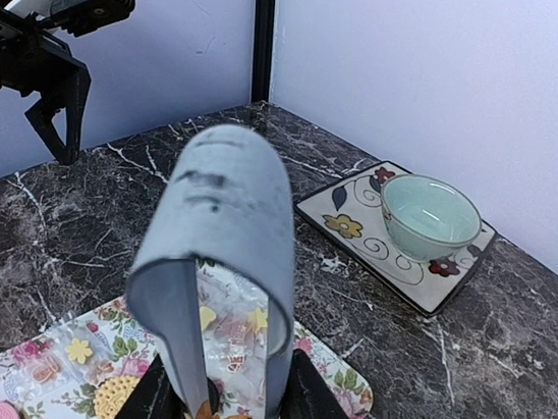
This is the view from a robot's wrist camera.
[request] If the photo were rotated a quarter turn clockwise, would the floral tray at (63, 411) end up nearer the bottom or top?
A) bottom
B) top
[reply] B
[request] Would rotating the camera to the right push the round cookie at (113, 394) further from the centre of view?
A) yes
B) no
[reply] A
